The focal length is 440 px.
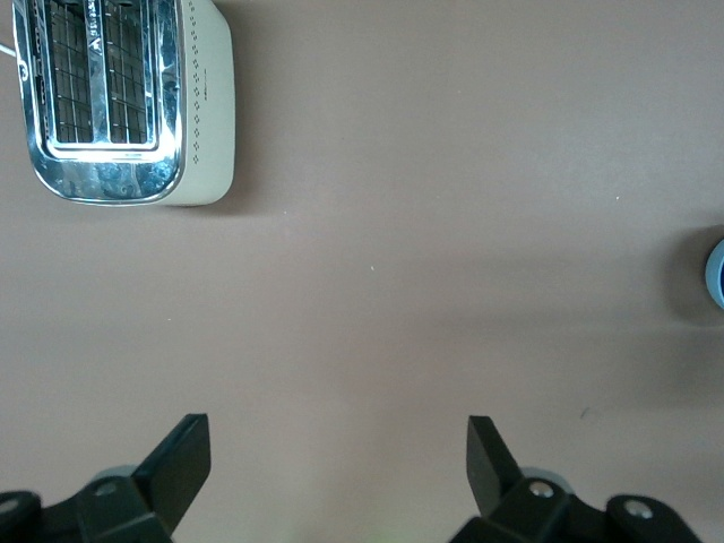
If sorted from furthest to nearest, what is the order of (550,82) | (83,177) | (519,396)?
(519,396) > (550,82) > (83,177)

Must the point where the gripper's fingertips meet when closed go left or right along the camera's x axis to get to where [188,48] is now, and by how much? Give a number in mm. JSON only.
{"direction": "left", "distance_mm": 160}

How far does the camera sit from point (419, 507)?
662mm

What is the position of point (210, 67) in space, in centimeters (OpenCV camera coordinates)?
(-16.7, -22.6, 47.1)

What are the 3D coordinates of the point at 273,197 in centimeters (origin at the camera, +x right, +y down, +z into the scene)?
(-12.5, -10.6, 59.1)

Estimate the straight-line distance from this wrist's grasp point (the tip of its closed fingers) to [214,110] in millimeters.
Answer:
434

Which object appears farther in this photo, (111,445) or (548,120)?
(111,445)

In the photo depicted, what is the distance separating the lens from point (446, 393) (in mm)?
632

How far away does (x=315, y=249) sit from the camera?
602mm

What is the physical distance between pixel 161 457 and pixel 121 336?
23.14 inches

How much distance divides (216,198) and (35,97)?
0.662 feet

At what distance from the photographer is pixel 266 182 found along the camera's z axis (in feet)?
1.931

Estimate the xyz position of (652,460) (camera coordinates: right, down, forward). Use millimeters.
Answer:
(424, 273, 643)

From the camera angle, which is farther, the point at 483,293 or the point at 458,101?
the point at 483,293

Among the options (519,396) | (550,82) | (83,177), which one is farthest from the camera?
(519,396)

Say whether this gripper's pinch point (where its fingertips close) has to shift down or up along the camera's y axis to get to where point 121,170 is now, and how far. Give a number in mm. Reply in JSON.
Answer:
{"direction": "up", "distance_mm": 165}

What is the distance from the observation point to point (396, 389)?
632 millimetres

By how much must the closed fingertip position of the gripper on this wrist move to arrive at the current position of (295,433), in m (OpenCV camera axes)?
(-0.093, 0.170, 0.482)

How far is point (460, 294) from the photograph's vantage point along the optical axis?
608 millimetres

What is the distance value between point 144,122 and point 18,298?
370 millimetres

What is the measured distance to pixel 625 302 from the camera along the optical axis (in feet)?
1.989

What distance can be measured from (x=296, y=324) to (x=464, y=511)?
38.4 cm

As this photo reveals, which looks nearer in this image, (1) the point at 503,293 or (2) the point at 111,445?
(1) the point at 503,293

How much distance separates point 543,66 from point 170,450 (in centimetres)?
61.0

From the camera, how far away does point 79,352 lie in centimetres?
63.2

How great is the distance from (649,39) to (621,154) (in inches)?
5.65

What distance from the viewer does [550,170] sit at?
0.579 metres
